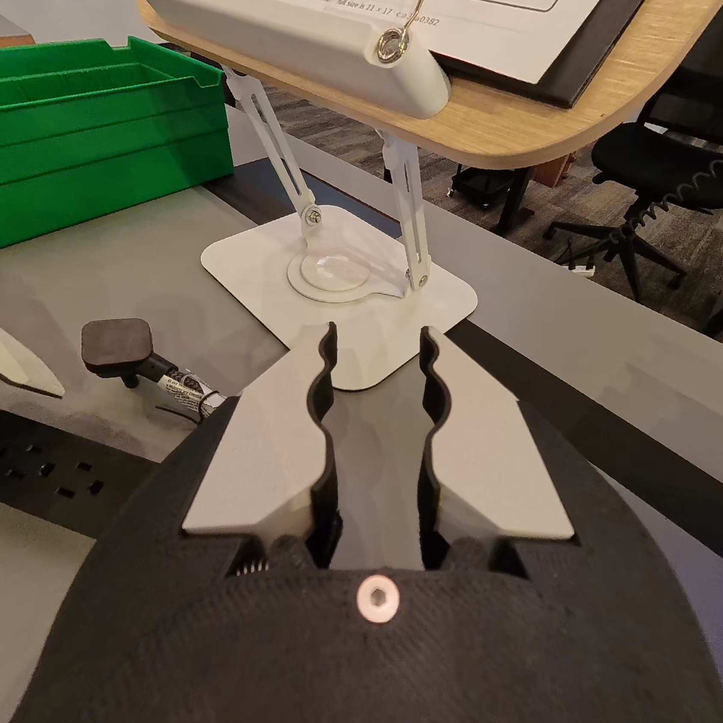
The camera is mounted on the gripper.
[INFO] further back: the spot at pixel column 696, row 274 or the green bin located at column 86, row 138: the spot at pixel column 696, row 274
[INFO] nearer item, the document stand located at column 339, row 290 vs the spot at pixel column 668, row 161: the document stand located at column 339, row 290
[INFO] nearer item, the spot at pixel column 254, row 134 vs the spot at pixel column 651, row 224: the spot at pixel column 254, row 134
